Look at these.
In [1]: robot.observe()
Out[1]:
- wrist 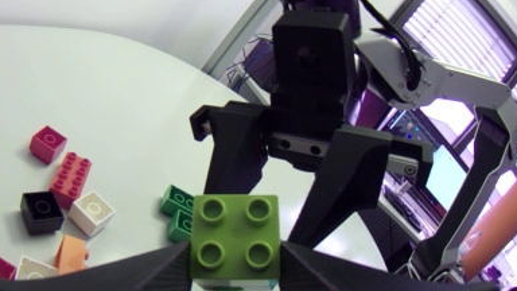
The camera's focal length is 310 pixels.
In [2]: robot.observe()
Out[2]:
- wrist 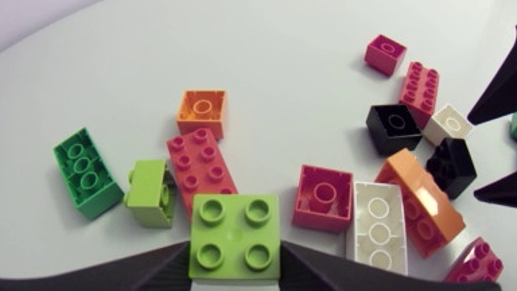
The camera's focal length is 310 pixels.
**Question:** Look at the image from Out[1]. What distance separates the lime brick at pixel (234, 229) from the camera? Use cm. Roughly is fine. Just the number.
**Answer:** 11

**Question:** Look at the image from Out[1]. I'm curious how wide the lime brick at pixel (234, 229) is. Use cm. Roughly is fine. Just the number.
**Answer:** 3

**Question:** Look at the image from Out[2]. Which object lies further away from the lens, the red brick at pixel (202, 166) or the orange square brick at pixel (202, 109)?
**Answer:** orange square brick

